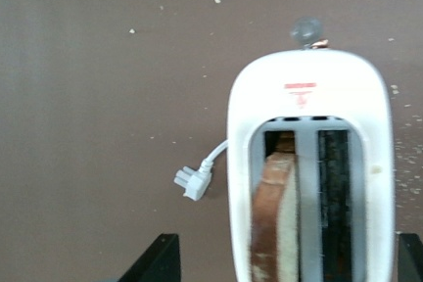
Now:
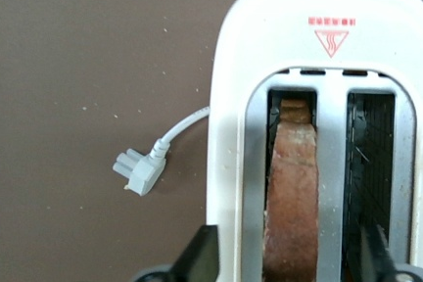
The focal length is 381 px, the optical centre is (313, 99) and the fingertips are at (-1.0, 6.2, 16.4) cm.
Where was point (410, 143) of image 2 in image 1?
[361, 164]
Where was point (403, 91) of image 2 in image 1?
[353, 128]
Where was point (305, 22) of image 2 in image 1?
[283, 87]
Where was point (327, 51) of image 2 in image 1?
[298, 105]
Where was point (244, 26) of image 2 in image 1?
[244, 92]
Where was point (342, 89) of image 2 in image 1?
[312, 129]
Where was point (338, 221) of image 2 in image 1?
[315, 219]
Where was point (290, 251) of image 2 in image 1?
[261, 236]
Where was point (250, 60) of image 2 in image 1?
[249, 114]
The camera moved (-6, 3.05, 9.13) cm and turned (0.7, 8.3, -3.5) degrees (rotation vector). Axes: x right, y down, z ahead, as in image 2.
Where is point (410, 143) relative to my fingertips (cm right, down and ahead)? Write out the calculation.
Same point in image 1: (361, 164)
Lens distortion: small
With the camera's turn undone = (361, 164) rotated by (-0.7, -8.3, 3.5) degrees = (301, 169)
Shift in x = 301 - 410 = -109 px
Pixels from centre = 301 - 313 = -12 px
Depth = (focal length * move right - pixels from centre * move ahead) / shift = (381 * (-6) - (-12) * 9.13) / (-109) = (-2286 - (-109.56)) / (-109) = -2176.44 / (-109) = 20.0 cm
Right of the camera = (x - centre x) * depth / focal length = (410 - 313) * 20.0 / 381 = 5.1 cm
Down from the camera = (y - centre y) * depth / focal length = (143 - 99) * 20.0 / 381 = 2.3 cm
Offset = (right, down, depth) - fingertips = (5.1, 2.3, 20.0) - (-1.0, 6.2, 16.4) = (6.1, -3.9, 3.6) cm
Between the fingers? no
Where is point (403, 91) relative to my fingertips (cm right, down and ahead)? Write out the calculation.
Same point in image 1: (353, 128)
Lens distortion: small
With the camera's turn undone = (353, 128) rotated by (-0.7, -8.3, 3.5) degrees = (296, 133)
Shift in x = 296 - 403 = -107 px
Pixels from centre = 296 - 313 = -17 px
Depth = (focal length * move right - pixels from centre * move ahead) / shift = (381 * (-6) - (-17) * 9.13) / (-107) = (-2286 - (-155.21)) / (-107) = -2130.79 / (-107) = 19.9 cm
Right of the camera = (x - centre x) * depth / focal length = (403 - 313) * 19.9 / 381 = 4.7 cm
Down from the camera = (y - centre y) * depth / focal length = (91 - 99) * 19.9 / 381 = -0.4 cm
Offset = (right, down, depth) - fingertips = (4.7, -0.4, 19.9) - (-1.0, 6.2, 16.4) = (5.7, -6.6, 3.5) cm
Between the fingers? no
